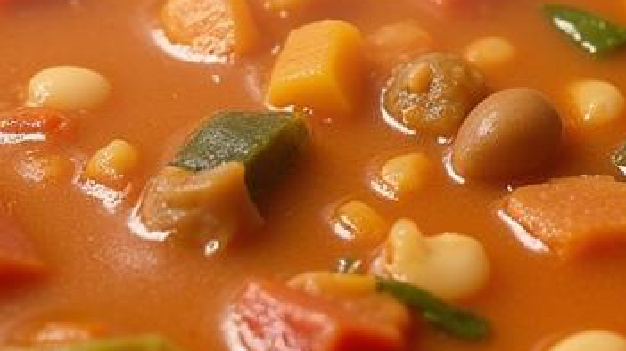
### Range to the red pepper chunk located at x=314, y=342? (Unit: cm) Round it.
51 cm.

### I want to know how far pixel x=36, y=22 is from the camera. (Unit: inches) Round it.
24 in.

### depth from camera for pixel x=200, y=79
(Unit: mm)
581 mm.

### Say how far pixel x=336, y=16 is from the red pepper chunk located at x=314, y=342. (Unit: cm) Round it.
9 cm.

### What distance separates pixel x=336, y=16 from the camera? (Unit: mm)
596 mm.

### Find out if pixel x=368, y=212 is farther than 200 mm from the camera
Yes.

